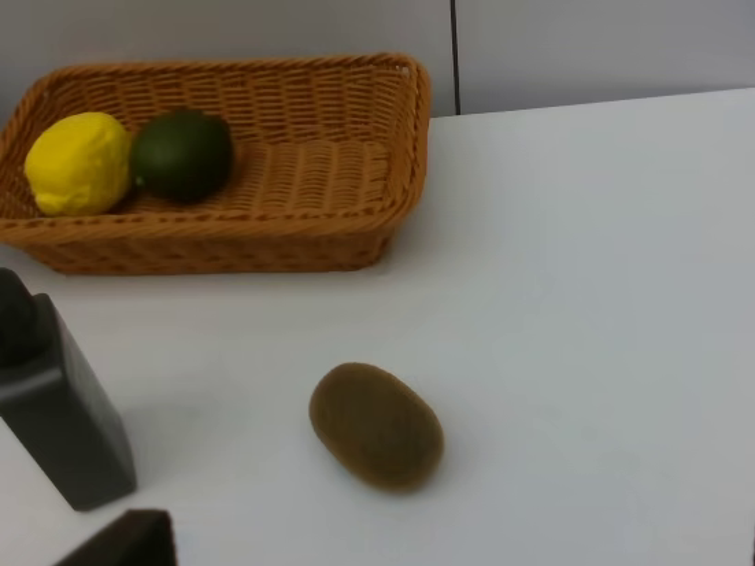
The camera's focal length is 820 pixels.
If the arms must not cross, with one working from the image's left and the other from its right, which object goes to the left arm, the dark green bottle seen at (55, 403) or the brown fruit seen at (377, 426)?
the dark green bottle
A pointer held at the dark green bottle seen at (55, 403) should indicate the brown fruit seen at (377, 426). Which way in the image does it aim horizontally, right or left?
right
